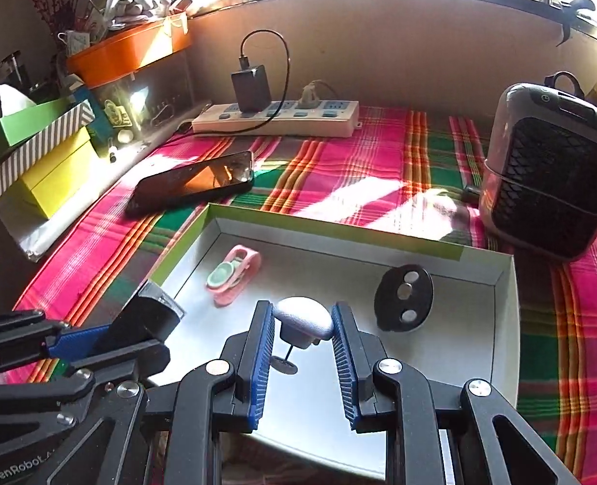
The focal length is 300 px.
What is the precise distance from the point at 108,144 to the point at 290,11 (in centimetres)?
43.5

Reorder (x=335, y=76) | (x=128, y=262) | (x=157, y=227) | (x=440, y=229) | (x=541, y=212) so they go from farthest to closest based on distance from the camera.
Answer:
1. (x=335, y=76)
2. (x=157, y=227)
3. (x=128, y=262)
4. (x=440, y=229)
5. (x=541, y=212)

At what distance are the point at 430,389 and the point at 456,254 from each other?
136 mm

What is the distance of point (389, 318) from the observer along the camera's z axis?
0.571ft

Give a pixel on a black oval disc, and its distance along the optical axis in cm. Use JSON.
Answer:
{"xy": [404, 298], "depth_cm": 16.8}

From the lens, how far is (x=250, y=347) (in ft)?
0.293

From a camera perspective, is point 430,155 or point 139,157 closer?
point 430,155

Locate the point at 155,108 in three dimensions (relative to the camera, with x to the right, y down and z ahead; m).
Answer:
(-0.280, -0.259, 0.491)

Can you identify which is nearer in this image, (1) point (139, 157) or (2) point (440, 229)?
(2) point (440, 229)

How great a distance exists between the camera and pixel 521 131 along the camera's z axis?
14.9 centimetres

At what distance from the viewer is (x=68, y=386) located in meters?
0.081

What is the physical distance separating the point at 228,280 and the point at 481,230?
0.213 m

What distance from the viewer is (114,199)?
1.141 ft

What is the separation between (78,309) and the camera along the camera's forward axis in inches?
8.97

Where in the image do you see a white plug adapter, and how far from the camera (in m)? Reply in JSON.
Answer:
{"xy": [304, 322], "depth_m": 0.107}

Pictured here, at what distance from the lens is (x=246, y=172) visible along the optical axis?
12.39 inches

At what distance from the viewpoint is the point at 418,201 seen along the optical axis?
0.261m

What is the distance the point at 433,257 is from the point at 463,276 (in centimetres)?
3.0

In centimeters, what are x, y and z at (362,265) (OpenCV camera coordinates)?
(4.8, 1.7, 21.9)

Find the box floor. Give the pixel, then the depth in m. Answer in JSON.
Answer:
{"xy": [457, 346], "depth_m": 0.163}
